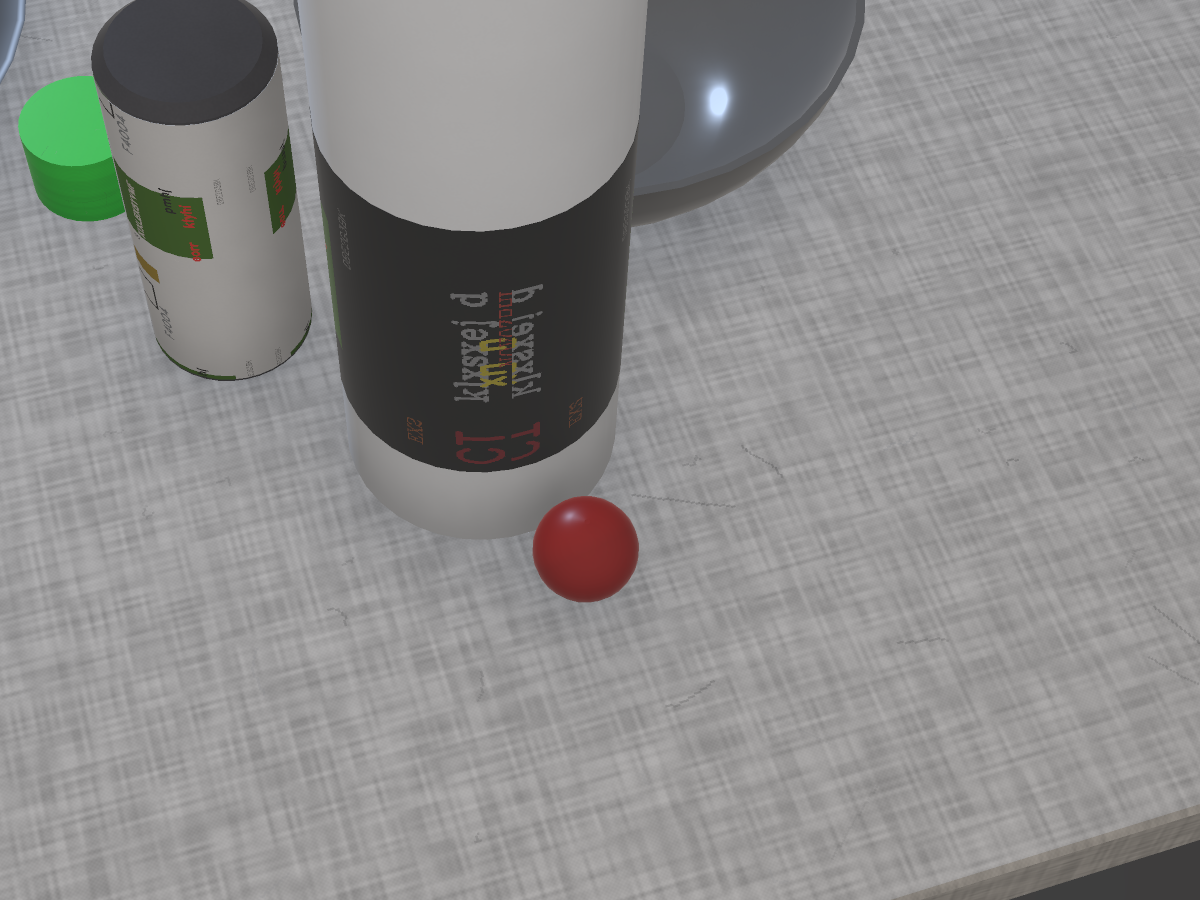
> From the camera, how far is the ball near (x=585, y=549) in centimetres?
The camera is 64.0 centimeters from the ball near (x=585, y=549).
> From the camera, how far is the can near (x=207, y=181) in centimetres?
Roughly 61.8 centimeters.
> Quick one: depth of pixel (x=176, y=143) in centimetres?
Depth: 60.3 centimeters.
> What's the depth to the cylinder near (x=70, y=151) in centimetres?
Maybe 71.9 centimeters.
